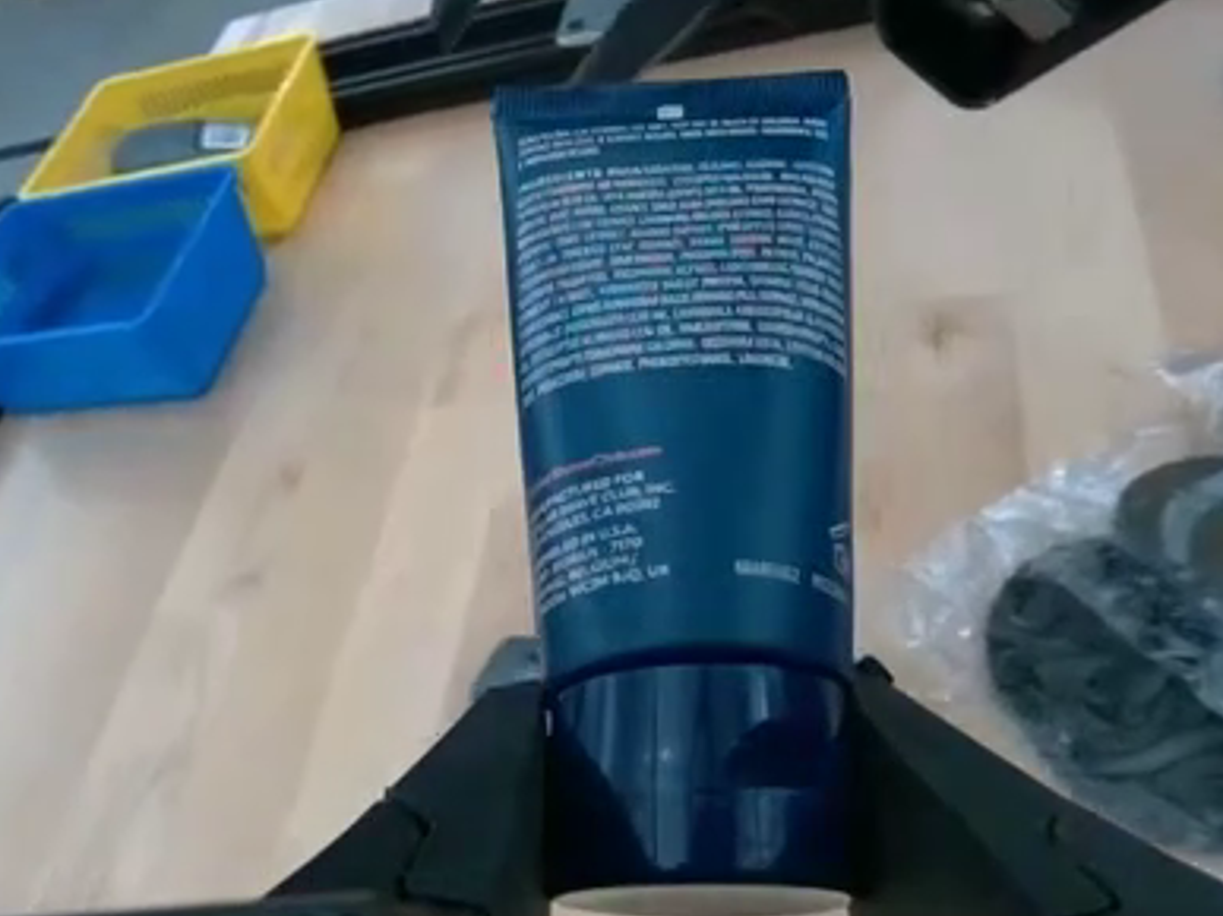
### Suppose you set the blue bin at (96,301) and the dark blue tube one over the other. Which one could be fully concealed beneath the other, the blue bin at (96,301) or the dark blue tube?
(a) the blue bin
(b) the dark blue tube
b

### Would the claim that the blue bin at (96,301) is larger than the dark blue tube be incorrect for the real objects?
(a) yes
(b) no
b

